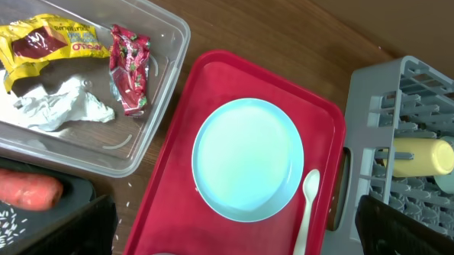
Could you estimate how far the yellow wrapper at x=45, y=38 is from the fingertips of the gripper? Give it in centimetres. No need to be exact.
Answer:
30 centimetres
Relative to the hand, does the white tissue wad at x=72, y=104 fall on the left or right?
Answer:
Left
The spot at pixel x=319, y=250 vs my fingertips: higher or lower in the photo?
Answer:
Lower
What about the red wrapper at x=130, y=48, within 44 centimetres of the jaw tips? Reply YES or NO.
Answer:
YES
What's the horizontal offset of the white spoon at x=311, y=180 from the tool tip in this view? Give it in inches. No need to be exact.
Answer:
Right by 5 inches
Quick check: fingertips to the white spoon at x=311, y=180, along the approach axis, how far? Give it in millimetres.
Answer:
265 millimetres
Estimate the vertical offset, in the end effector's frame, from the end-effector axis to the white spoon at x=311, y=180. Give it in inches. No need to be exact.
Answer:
Down by 8 inches
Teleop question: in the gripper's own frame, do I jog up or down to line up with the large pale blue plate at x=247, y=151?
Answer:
Down
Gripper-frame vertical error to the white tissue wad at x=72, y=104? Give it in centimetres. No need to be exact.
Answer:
Down by 4 centimetres
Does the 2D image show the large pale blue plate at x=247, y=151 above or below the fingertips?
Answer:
Above
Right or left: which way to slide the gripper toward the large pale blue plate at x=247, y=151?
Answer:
Right
